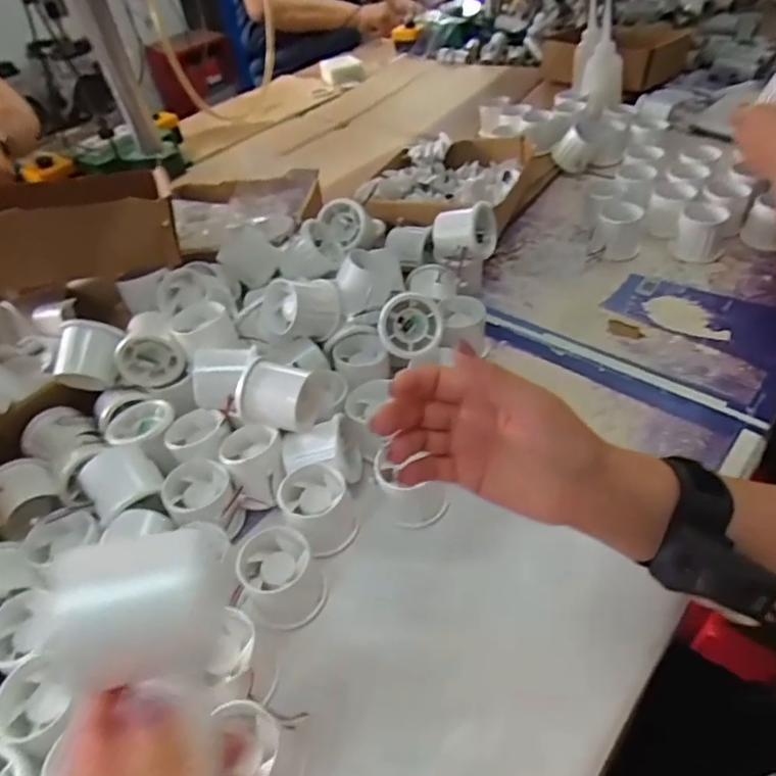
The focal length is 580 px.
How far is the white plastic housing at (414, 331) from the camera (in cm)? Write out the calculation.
Edge pixels: (407, 291), (407, 362)
Physical size ~ 6.5 cm
Apparent size = 362 - 291 = 71 px
Distance = focal length * physical size / apparent size = 580 * 6.5 / 71 = 53.1 cm
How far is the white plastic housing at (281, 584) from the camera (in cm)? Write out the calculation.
Edge pixels: (282, 525), (282, 631)
Physical size ~ 7.6 cm
Apparent size = 631 - 525 = 106 px
Distance = focal length * physical size / apparent size = 580 * 7.6 / 106 = 41.6 cm
